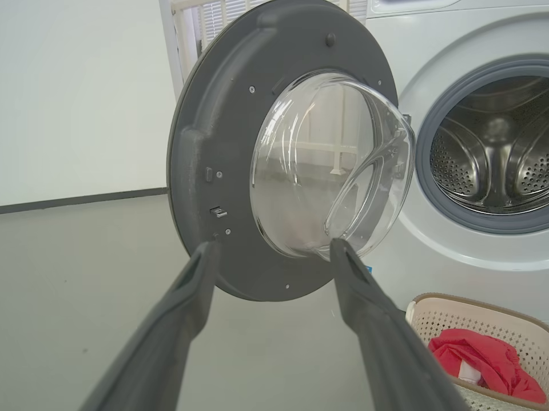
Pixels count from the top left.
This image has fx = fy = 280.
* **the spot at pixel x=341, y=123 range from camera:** 42.3cm
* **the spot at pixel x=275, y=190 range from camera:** 38.3cm
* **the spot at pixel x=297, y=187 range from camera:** 39.3cm
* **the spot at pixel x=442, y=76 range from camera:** 54.8cm
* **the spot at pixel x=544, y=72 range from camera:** 45.7cm
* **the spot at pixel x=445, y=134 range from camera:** 88.3cm
